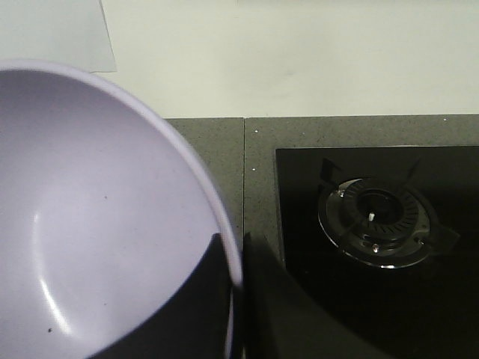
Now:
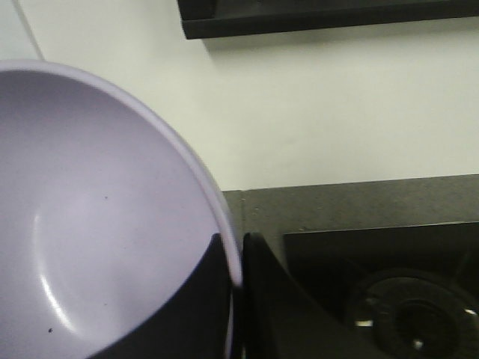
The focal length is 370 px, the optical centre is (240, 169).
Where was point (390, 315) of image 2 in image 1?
[353, 198]
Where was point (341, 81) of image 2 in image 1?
[333, 21]
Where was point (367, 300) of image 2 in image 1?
[337, 190]
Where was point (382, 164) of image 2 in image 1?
[363, 102]
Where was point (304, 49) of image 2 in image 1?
out of view
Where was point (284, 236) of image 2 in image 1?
[277, 151]
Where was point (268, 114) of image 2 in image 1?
[271, 47]
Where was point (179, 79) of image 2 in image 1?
[200, 10]
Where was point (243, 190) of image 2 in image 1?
[245, 117]
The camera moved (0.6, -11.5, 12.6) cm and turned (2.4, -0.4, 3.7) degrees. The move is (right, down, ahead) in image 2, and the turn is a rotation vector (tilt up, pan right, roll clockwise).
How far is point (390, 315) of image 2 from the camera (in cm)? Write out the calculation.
Match in image 1: (353, 198)
Lens distortion: small
With the camera's turn undone = (353, 198) rotated by (-2.4, 0.4, -3.7) degrees = (358, 206)
Parallax in y = 206 - 315 = -109 px
Pixels from centre = 206 - 169 = 37 px
Depth = (focal length × move down - pixels from centre × move ahead) / parallax = (370 × (-11.5) - 37 × 12.6) / (-109) = (-4255 - 466.2) / (-109) = -4721.2 / (-109) = 43.3 cm
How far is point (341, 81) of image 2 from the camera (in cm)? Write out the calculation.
Match in image 1: (333, 21)
Lens distortion: small
With the camera's turn undone = (333, 21) rotated by (-2.4, 0.4, -3.7) degrees = (325, 33)
Parallax in y = 33 - 81 = -48 px
Pixels from centre = 33 - 169 = -136 px
Depth = (focal length × move down - pixels from centre × move ahead) / parallax = (370 × (-11.5) - (-136) × 12.6) / (-48) = (-4255 - (-1713.6)) / (-48) = -2541.4 / (-48) = 52.9 cm
